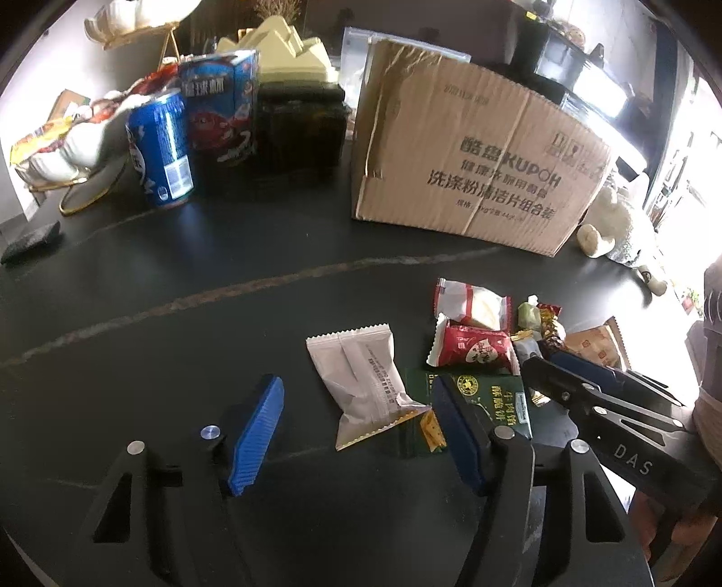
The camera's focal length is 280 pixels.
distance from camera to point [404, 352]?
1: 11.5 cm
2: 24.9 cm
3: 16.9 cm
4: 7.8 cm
3
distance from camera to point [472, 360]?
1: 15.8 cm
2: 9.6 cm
1
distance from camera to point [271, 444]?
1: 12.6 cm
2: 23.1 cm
1
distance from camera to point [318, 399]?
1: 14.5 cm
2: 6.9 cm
1
